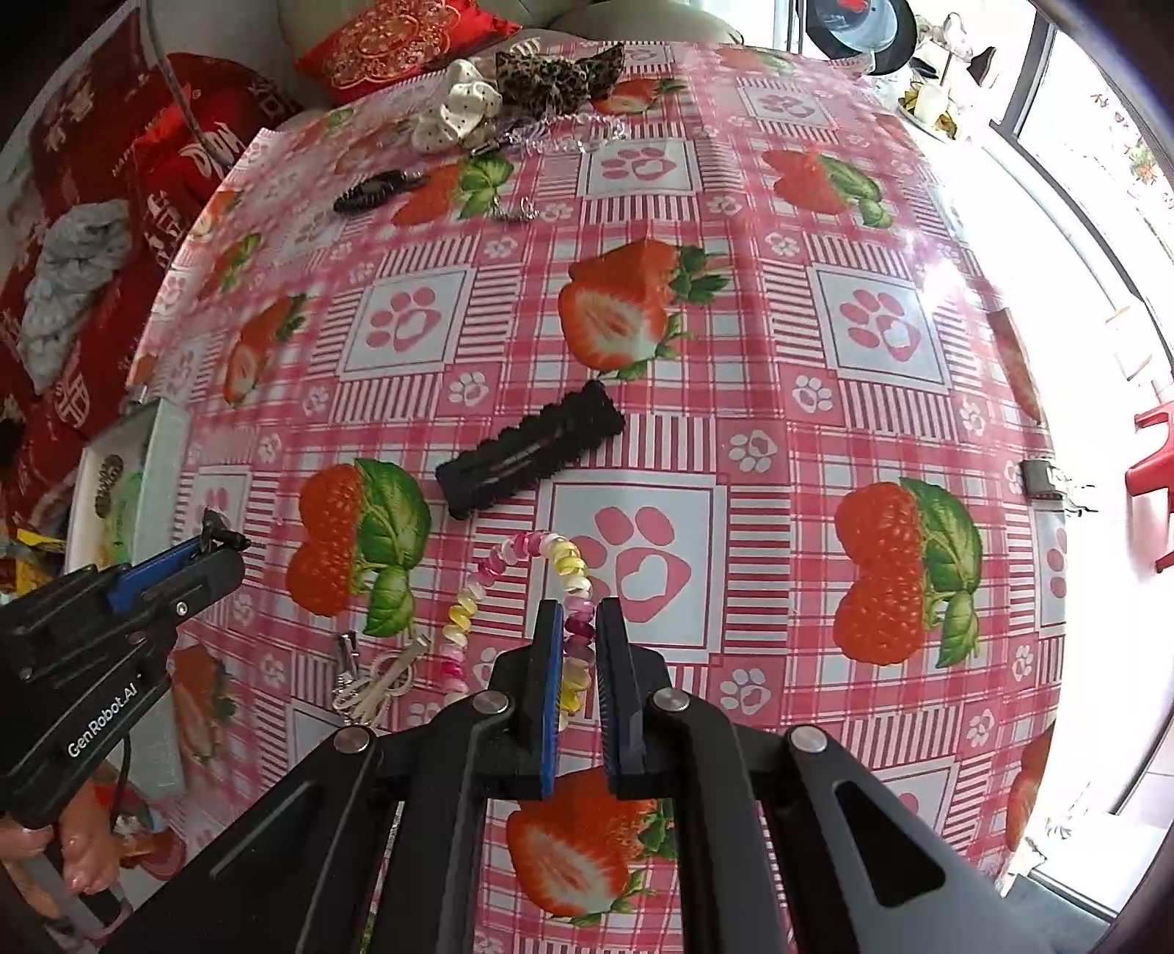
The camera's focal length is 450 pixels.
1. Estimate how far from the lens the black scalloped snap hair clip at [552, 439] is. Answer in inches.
7.3 inches
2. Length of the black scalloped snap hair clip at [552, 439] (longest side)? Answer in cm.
7.9 centimeters
